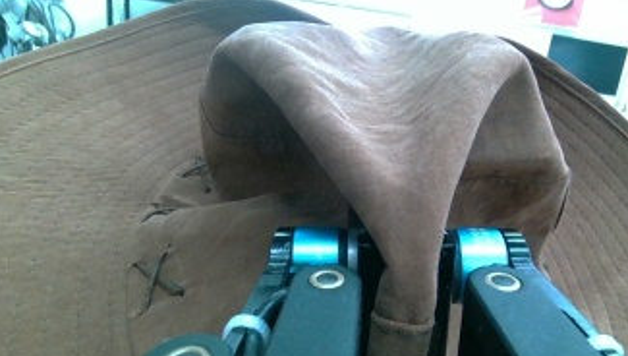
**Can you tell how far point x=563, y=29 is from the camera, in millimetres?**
I'd say 3044 mm.

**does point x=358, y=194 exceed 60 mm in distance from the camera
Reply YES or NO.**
YES

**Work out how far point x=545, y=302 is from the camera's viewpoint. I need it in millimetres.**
Maybe 65 mm.

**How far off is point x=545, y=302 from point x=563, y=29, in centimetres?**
Straight line: 368.0 cm.

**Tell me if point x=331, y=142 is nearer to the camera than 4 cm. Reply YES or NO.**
NO

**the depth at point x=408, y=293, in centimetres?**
Somewhere near 7.5 cm.

